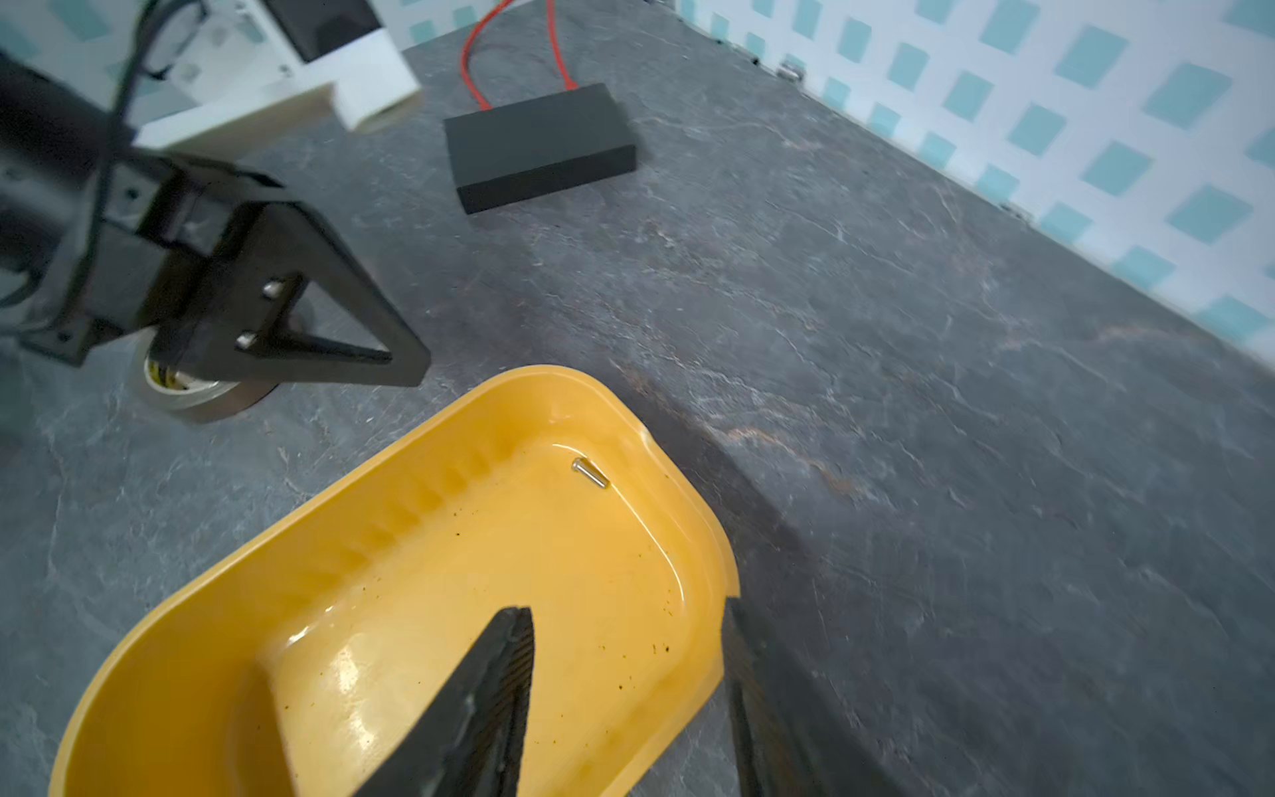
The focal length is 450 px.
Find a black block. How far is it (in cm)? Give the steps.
Location: (533, 147)
Edges: (452, 168), (627, 124)
Apparent span = √((627 - 452)² + (168 - 124)²) = 180 px
Physical span ≈ 15.9 cm
Distance from the camera = focal length · physical span / apparent span = 450 · 15.9 / 180 = 39.8 cm
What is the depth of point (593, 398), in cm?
23.6
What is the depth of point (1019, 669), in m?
0.22
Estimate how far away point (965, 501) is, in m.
0.26
